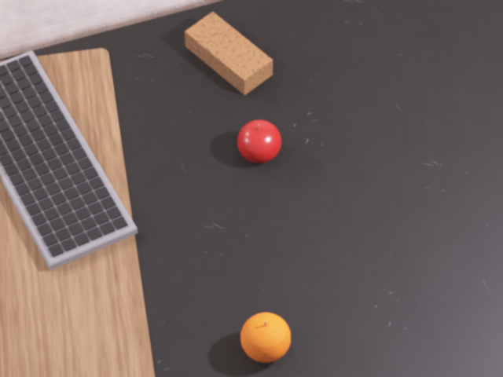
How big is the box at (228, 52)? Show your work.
Actual size ≈ 13.4 cm
Edge pixels: (194, 24), (263, 81)
Size in pixels = √((263 - 194)² + (81 - 24)²) = 89 px
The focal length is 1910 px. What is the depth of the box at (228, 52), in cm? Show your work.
Depth = focal length × actual size / size in pixels = 1910 × 13.4 / 89 = 287.6 cm
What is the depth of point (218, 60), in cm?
274.0
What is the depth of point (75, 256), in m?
2.569
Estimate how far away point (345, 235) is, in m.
2.596
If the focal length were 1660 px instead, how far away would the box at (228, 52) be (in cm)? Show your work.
Depth = focal length × actual size / size in pixels = 1660 × 13.4 / 89 = 249.9 cm
